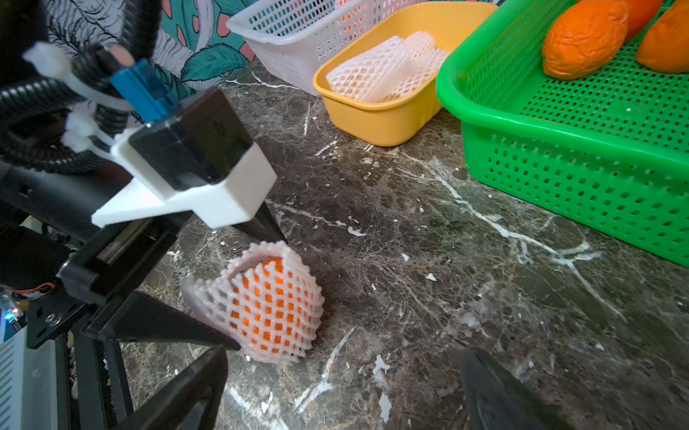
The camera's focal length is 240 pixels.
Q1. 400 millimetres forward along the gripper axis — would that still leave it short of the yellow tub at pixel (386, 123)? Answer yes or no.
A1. No

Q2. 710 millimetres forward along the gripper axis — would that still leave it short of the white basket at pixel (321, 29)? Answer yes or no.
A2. No

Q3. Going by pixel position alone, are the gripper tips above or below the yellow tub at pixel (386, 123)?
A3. Below

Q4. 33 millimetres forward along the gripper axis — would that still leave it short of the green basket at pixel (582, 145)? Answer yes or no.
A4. Yes

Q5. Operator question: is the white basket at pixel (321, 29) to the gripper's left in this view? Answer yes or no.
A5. Yes

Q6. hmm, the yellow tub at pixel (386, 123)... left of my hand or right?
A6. Right

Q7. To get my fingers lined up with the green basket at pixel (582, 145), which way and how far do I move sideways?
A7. 13.4 centimetres right

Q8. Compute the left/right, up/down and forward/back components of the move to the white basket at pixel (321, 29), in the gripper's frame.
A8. 3.1 centimetres left, 16.1 centimetres up, 34.7 centimetres forward

